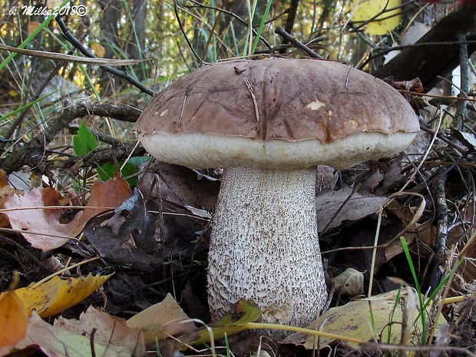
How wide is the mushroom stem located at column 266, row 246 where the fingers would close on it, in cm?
4.8 cm

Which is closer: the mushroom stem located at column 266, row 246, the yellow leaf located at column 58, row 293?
the yellow leaf

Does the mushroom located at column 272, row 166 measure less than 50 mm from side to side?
no

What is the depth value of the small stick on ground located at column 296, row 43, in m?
0.339 m

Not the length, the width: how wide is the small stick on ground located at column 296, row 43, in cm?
0.4 cm

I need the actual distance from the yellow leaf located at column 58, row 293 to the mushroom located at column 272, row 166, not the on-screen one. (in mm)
95 mm

